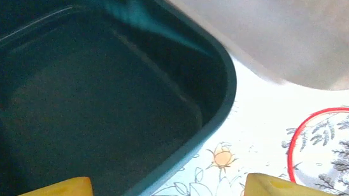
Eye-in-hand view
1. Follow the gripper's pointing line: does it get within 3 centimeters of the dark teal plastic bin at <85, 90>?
No.
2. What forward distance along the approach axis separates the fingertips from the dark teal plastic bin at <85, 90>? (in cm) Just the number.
12.9
